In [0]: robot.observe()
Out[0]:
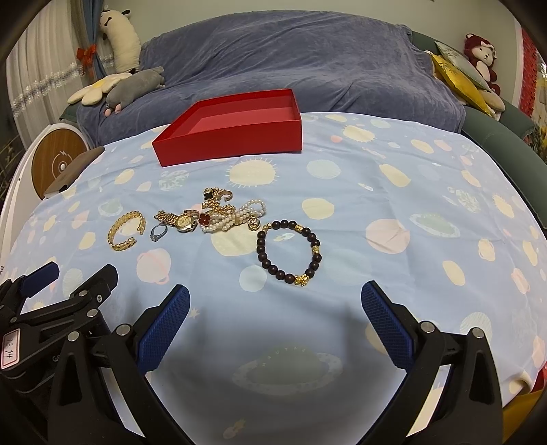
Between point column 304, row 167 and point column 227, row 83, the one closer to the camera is point column 304, row 167.
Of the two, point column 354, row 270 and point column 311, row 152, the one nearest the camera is point column 354, row 270.
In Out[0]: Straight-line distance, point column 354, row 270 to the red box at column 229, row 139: 24.0cm.
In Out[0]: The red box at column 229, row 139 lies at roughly 28.5cm from the camera.
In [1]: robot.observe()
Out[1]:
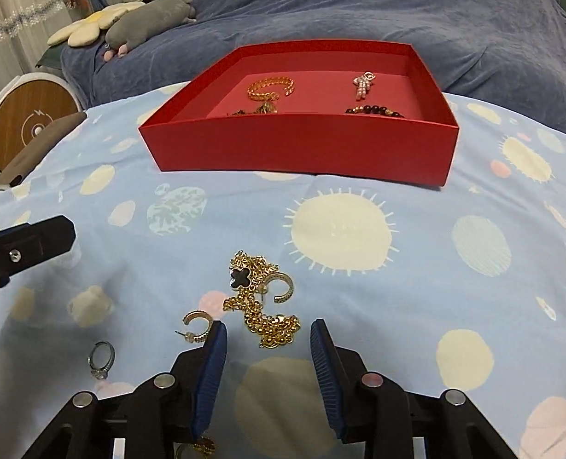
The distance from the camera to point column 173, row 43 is 76.4cm.
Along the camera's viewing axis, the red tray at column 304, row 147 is 18.7cm out.
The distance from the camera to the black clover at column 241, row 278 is 15.6cm.
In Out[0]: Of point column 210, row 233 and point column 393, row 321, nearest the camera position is point column 393, row 321.
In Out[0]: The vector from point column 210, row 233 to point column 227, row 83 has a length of 89.0cm.
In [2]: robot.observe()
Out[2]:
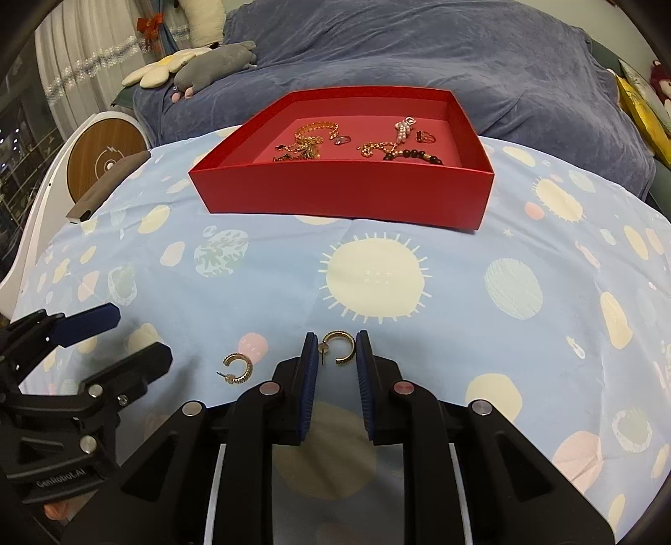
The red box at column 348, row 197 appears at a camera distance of 17.6cm.
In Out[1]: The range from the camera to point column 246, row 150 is 20.1cm.
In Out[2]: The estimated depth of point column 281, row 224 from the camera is 19.7cm.
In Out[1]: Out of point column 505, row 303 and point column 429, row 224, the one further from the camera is point column 429, row 224.
